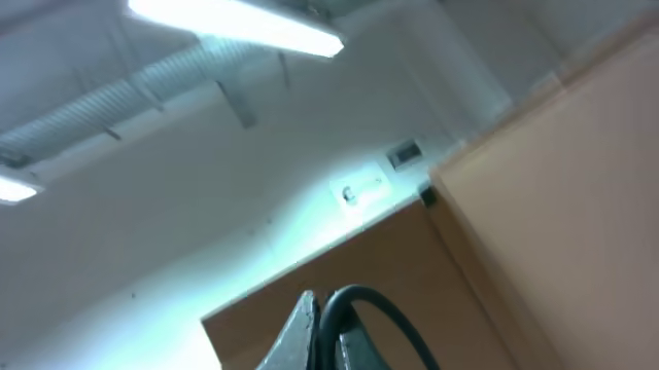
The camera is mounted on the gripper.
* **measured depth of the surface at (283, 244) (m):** 2.2
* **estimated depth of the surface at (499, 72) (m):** 2.3
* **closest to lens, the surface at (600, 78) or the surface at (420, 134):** surface at (600, 78)
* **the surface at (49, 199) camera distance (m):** 2.2
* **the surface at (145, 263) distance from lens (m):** 2.1
